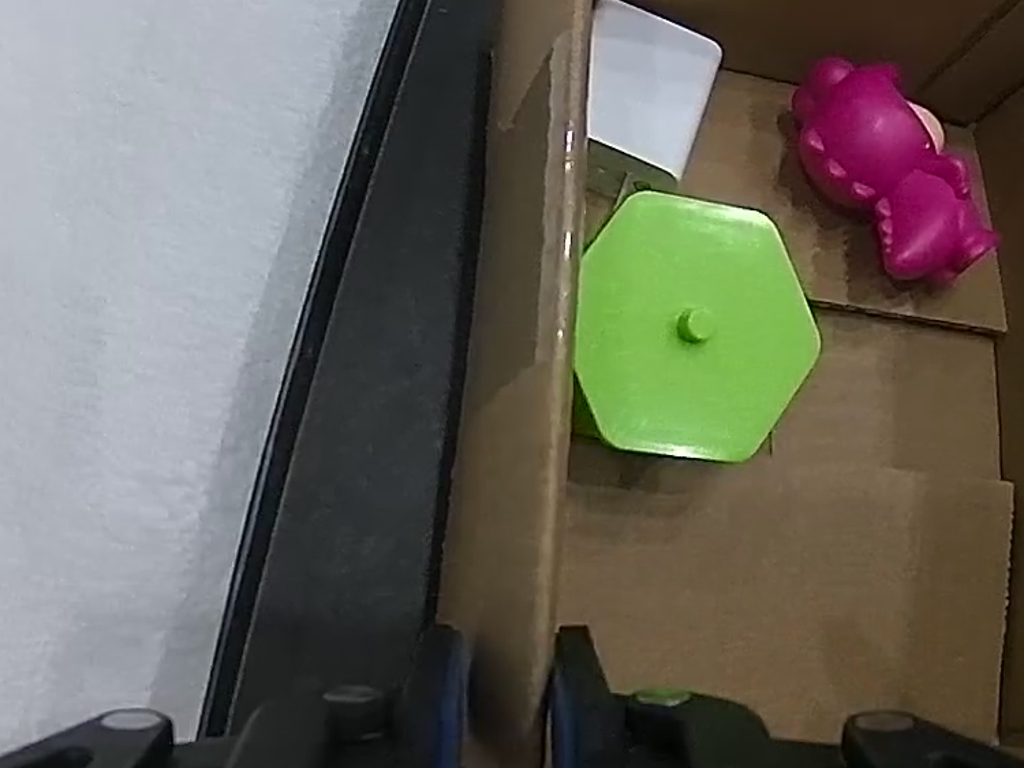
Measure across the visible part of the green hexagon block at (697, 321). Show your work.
True size ~ 5.1 cm
Endpoints: (683, 455), (711, 203)
Apparent size = sqrt((711 - 683)**2 + (455 - 203)**2) = 254 px
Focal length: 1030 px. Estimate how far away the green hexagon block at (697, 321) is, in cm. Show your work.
Distance from the camera = focal length * true size / apparent size = 1030 * 5.1 / 254 = 20.7 cm
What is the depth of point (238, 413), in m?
0.228
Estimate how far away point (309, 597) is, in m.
0.220
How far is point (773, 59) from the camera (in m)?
0.262
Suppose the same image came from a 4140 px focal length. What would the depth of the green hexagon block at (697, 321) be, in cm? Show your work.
Distance from the camera = focal length * true size / apparent size = 4140 * 5.1 / 254 = 83.1 cm
